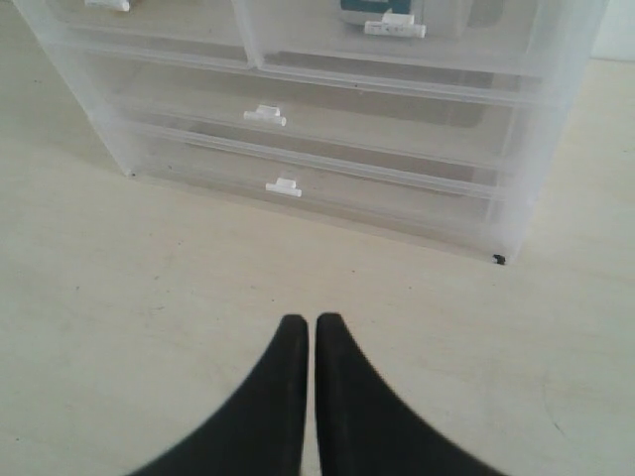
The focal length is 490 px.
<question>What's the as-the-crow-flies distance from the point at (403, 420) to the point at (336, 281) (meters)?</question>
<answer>I'd say 0.304 m.</answer>
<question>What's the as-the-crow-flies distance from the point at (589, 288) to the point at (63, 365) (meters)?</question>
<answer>I'd say 0.382 m.</answer>
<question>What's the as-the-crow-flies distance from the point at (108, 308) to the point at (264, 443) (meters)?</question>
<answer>I'd say 0.362 m.</answer>
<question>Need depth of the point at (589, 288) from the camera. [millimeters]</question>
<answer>Approximately 344 mm.</answer>
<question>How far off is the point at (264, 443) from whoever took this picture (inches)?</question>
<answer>About 2.6 in.</answer>
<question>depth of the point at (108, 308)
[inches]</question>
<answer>Its depth is about 15.3 in.</answer>
